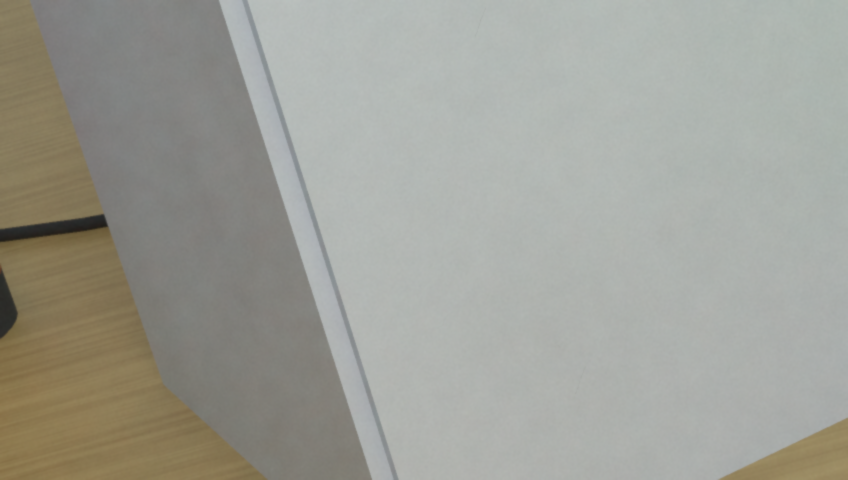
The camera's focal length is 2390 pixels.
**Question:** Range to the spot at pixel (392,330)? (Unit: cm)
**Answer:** around 45.6 cm

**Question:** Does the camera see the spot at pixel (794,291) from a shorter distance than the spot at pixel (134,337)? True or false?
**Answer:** true

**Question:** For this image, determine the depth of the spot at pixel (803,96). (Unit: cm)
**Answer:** around 48.0 cm

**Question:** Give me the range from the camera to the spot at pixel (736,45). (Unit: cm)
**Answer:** around 47.2 cm

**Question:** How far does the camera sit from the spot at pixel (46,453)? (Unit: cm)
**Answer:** around 60.6 cm

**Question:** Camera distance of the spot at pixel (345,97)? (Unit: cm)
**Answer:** around 44.1 cm

